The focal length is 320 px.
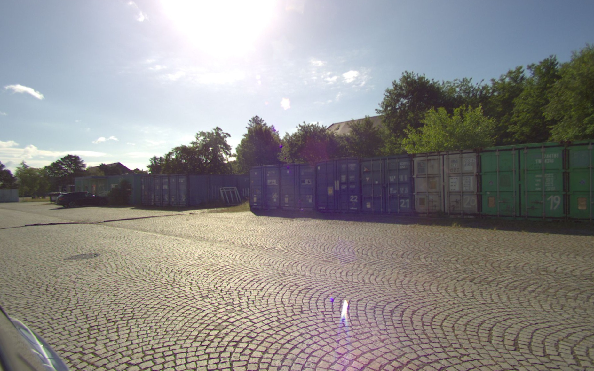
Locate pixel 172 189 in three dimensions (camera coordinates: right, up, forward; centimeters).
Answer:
(-1000, -29, 2547)

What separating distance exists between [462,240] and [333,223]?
4875 mm

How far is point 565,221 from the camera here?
10.0 meters

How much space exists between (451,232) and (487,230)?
3.55 ft

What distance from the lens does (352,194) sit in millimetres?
15164

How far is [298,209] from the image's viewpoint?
17.2 m

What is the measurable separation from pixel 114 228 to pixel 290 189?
858cm

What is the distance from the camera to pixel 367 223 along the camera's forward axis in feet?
37.8

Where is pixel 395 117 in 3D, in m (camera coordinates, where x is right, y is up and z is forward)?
(11.37, 7.61, 37.11)

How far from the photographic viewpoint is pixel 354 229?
1013 cm

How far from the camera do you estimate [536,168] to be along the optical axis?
1079 cm

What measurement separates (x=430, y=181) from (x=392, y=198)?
1.77 metres

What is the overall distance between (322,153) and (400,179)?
2565 cm

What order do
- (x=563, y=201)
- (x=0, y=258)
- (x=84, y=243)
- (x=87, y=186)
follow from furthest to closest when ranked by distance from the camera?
(x=87, y=186), (x=563, y=201), (x=84, y=243), (x=0, y=258)

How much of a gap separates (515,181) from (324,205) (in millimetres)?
8056

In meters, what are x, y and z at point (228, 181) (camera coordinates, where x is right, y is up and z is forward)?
(-5.90, 0.37, 27.30)

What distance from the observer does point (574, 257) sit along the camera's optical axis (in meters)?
5.95

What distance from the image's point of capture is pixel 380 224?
11.2 metres

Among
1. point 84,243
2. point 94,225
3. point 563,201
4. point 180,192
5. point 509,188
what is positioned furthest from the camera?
point 180,192

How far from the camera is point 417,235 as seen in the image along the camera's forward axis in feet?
28.4

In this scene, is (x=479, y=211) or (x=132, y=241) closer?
(x=132, y=241)

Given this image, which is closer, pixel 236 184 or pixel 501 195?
pixel 501 195

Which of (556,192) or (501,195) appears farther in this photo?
(501,195)
